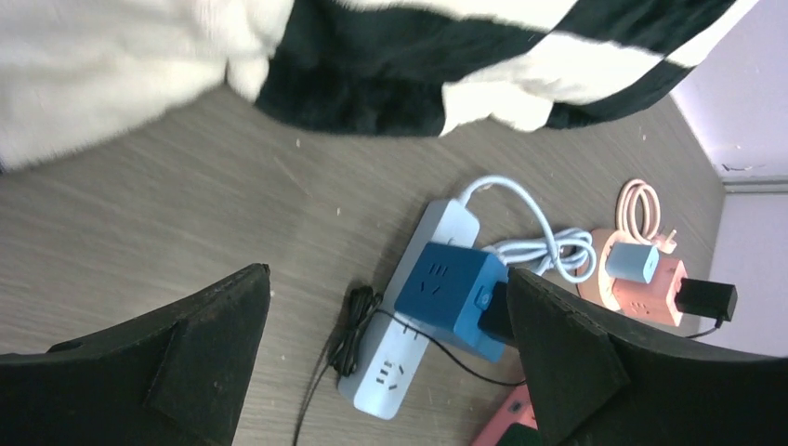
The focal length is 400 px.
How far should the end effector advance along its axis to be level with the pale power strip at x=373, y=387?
0.5 inches.

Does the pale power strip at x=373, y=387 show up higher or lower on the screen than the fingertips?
The pale power strip at x=373, y=387 is lower in the shot.

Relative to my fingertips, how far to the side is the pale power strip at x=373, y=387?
0.5 inches left to line up with the pale power strip at x=373, y=387.

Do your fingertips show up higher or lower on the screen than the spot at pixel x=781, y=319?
In the picture, the fingertips appear higher than the spot at pixel x=781, y=319.

